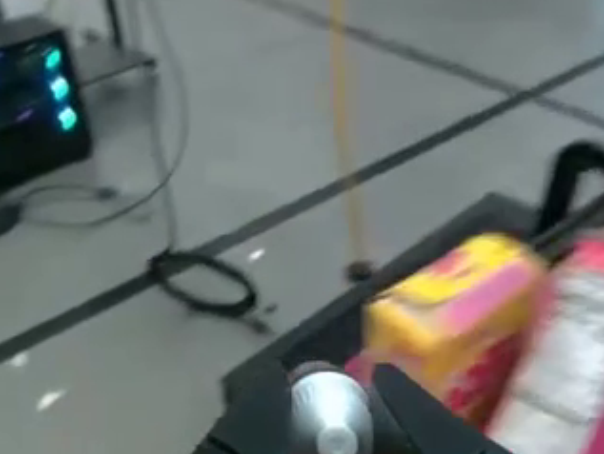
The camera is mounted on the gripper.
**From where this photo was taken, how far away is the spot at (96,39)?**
9.7 ft

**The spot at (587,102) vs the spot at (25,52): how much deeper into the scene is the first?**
1.7 ft

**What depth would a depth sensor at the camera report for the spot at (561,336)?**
0.9 ft

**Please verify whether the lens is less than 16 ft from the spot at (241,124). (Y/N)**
Y

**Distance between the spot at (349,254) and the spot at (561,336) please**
5.1 ft

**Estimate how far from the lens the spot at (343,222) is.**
6.4 ft

